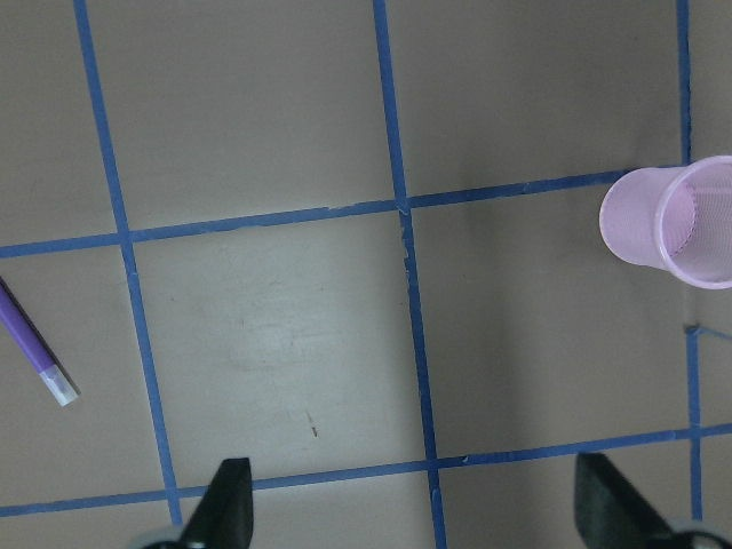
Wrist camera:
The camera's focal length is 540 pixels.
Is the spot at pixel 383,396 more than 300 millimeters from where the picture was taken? yep
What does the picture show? A pink cup lying on its side and a purple pen-like object sit on a grey-brown surface marked with blue lines.
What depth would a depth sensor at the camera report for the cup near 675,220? around 453 millimeters
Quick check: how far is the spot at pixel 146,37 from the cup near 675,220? around 464 millimeters
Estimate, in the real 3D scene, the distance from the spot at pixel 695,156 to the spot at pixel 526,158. around 145 millimeters
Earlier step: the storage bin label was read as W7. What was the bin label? W7
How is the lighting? Somewhat dim but clear
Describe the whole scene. A flat grey-brown surface is divided by a grid of blue lines. A pink cup lies on its side at the right, and a purple pen-like object with a pale end is at the left. Two dark gripper fingers show at the bottom edge.
